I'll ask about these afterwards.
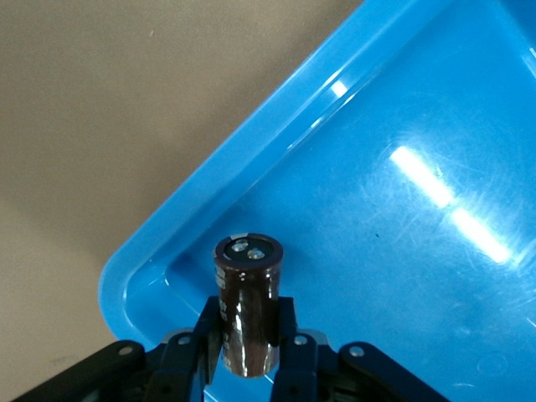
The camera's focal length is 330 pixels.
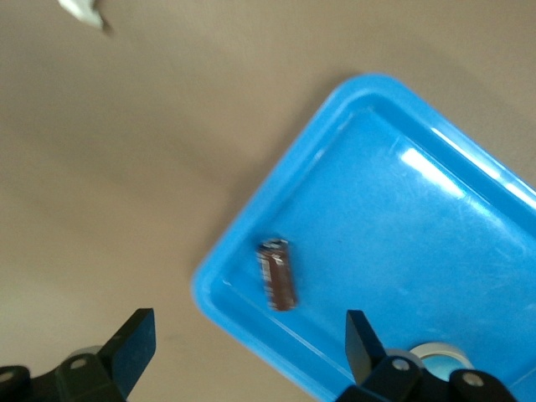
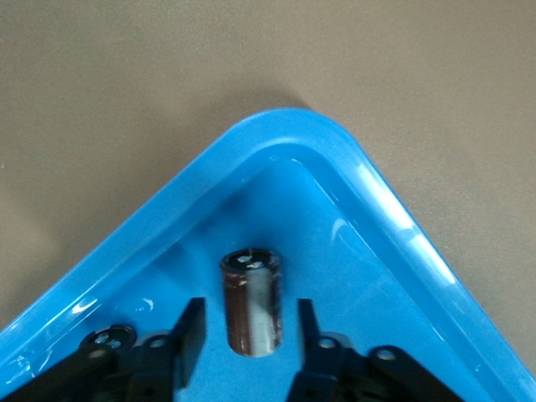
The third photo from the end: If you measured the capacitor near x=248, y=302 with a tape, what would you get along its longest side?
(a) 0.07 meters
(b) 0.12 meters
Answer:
a
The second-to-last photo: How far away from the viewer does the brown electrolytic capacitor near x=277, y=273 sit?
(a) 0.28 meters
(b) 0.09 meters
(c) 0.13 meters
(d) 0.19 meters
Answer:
a
